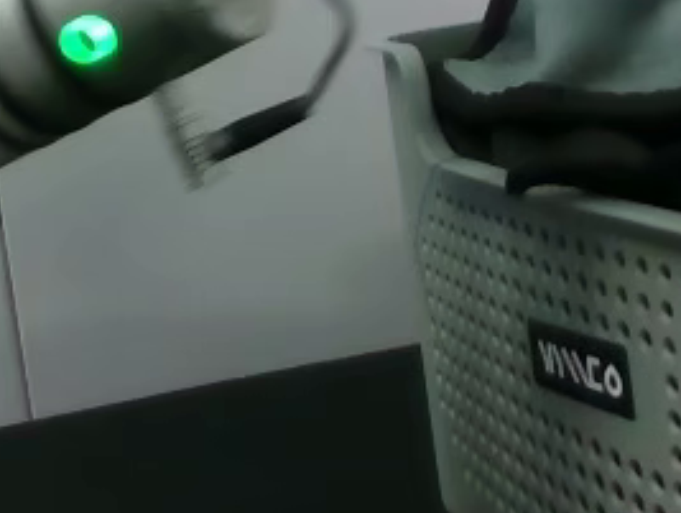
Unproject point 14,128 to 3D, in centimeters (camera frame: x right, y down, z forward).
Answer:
(-9.1, -3.5, 42.2)

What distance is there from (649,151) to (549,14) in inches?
3.84

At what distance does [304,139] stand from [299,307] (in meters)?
0.09

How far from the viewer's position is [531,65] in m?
0.54

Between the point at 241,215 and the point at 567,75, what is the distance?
324 millimetres

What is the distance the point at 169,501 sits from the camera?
674 mm

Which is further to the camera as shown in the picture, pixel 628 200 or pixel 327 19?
pixel 327 19

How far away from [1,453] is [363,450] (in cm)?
17.9

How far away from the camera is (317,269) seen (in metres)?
0.83

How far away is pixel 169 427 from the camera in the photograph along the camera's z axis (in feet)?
2.49

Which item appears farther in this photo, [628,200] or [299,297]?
[299,297]

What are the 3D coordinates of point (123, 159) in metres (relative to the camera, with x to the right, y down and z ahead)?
(-0.111, -0.049, 0.783)

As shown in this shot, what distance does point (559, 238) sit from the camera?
0.47 meters

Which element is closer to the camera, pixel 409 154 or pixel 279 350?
pixel 409 154

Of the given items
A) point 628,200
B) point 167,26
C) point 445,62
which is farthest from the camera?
point 445,62

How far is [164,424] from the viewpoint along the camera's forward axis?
2.508ft

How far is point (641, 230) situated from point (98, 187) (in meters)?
0.41

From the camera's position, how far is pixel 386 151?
83.4cm

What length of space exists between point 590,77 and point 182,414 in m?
0.34

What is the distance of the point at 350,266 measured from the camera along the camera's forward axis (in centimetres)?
83.9

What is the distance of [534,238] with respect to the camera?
48.3 centimetres

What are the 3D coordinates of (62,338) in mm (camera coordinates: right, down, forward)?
(-143, 43, 790)

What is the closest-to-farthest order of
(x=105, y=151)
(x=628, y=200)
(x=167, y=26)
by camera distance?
(x=167, y=26), (x=628, y=200), (x=105, y=151)
